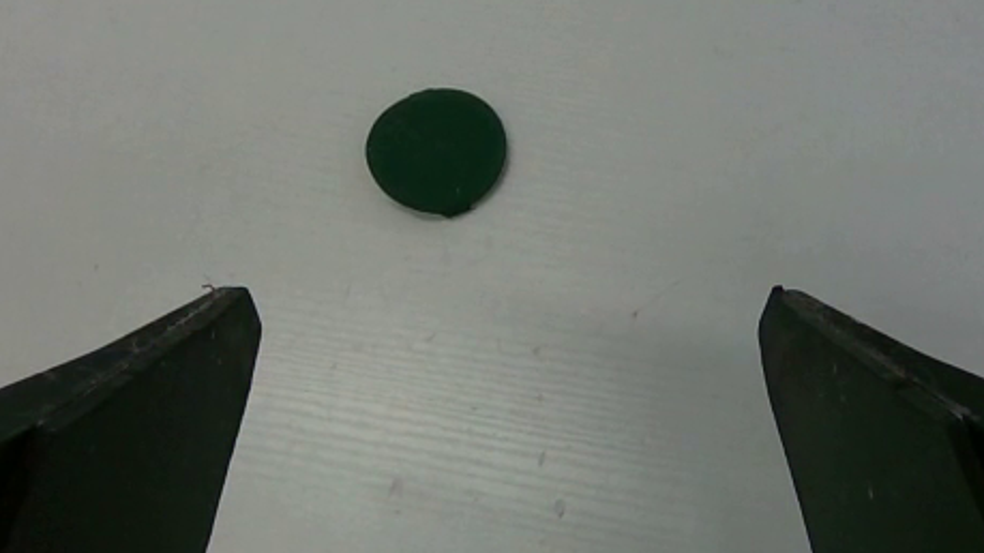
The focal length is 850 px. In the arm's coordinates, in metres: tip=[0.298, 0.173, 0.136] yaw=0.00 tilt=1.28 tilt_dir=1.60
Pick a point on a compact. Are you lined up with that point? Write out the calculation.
Compact: at (438, 153)
Where the gripper would land if it went straight down: (551, 429)
Error right in the picture ≈ -0.039 m
Error up in the picture ≈ 0.099 m
Picture right, in the arm's axes = (cos(yaw), sin(yaw)) = (cos(0.00), sin(0.00)) = (1.000, 0.000)
Picture up, in the arm's axes = (-sin(yaw), cos(yaw)) = (0.000, 1.000)
Move = error right * picture right + error up * picture up = -0.039 * (1.000, 0.000) + 0.099 * (0.000, 1.000) = (-0.039, 0.099) m
New position = tip + move = (0.298, 0.173) + (-0.039, 0.099) = (0.259, 0.272) m
Length of the move = sqrt((-0.039)^2 + 0.099^2) = 0.106 m
Lined up (within 0.02 m)? 0.106 >= 0.02, so no
